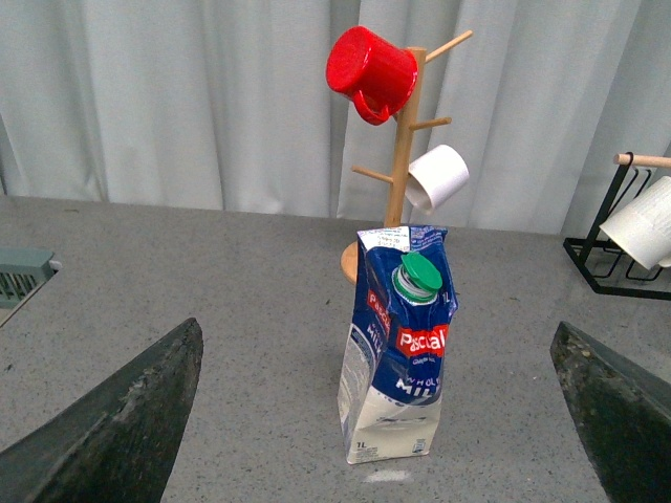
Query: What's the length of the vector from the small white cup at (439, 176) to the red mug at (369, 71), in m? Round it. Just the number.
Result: 0.17
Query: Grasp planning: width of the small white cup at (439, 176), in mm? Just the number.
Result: 85
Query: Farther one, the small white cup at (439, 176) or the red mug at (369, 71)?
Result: small white cup
